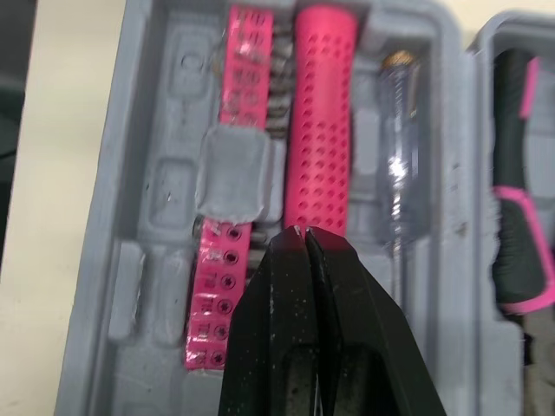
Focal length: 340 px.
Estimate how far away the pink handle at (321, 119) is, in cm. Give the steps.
Real span: about 2.0 cm
Endpoints: (292, 117), (349, 121)
Span in pixels = sqrt((349 - 292)^2 + (121 - 117)^2) = 57 px
Depth = focal length * real span / span in pixels = 340 * 2.0 / 57 = 11.9 cm
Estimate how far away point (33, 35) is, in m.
0.13
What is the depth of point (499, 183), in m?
0.12
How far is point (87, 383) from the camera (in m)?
0.10
